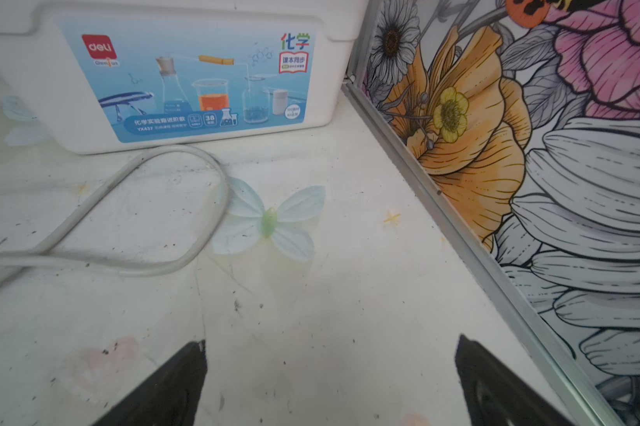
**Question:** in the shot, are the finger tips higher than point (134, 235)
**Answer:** Nope

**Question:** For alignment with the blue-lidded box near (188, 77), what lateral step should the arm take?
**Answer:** Left 0.125 m

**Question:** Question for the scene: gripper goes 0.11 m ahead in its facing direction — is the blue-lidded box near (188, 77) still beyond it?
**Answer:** Yep

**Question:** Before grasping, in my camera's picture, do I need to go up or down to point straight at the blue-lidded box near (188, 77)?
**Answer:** Up

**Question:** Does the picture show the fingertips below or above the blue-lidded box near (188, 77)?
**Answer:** Below

